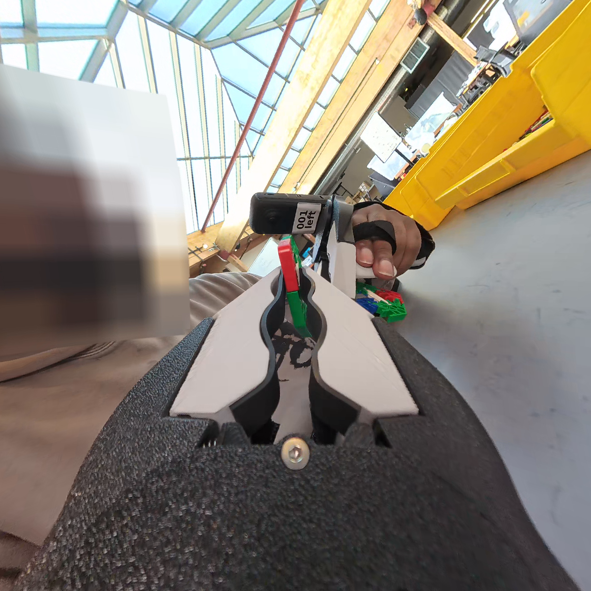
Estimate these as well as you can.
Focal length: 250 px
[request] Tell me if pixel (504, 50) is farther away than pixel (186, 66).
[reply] no
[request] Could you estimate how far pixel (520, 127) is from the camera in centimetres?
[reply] 43.7 cm
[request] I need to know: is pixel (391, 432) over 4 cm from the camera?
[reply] yes
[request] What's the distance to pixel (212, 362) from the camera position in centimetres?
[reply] 7.7 cm
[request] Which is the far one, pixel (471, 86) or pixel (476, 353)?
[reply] pixel (471, 86)
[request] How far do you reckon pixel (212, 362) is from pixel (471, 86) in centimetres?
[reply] 705.5 cm
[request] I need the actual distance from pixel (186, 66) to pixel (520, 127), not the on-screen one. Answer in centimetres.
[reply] 667.1 cm
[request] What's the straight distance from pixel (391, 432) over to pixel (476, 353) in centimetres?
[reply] 17.4 cm
